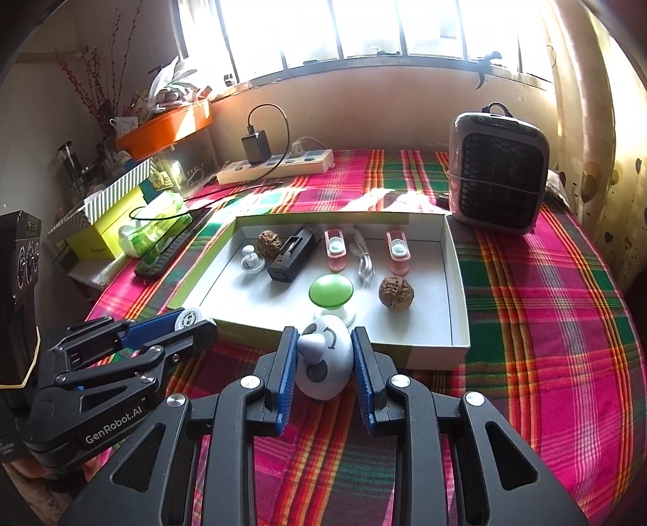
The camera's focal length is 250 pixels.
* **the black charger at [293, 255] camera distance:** 23.8 cm
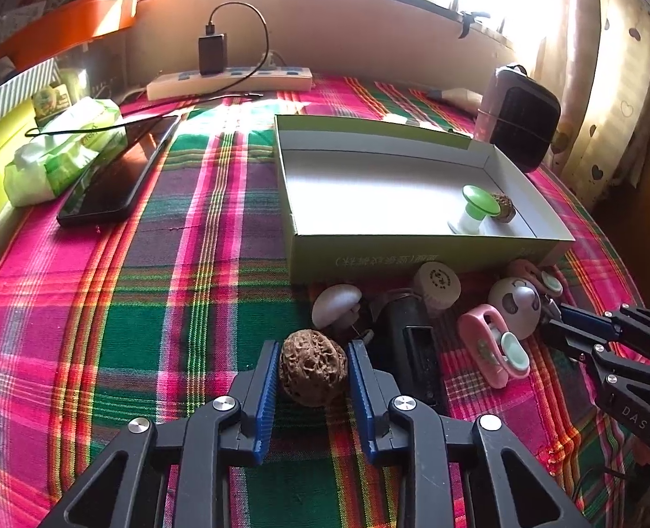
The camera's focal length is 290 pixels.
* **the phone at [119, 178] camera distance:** 18.2 cm
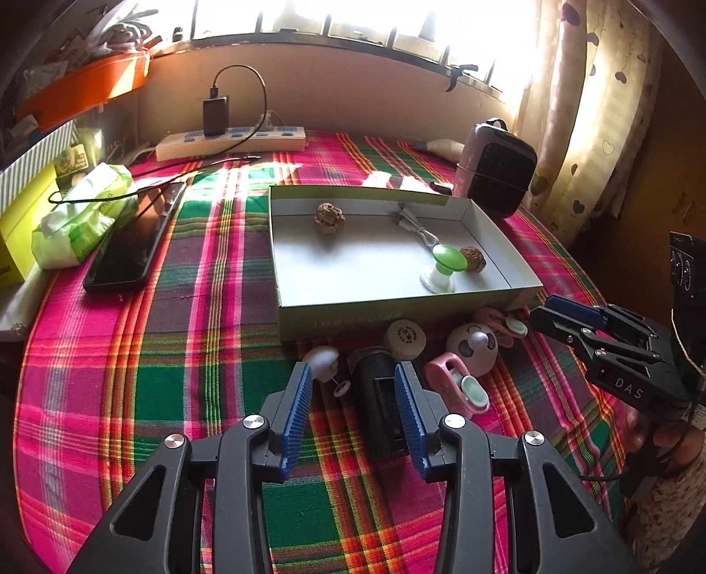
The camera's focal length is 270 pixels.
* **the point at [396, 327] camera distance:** 17.4 cm
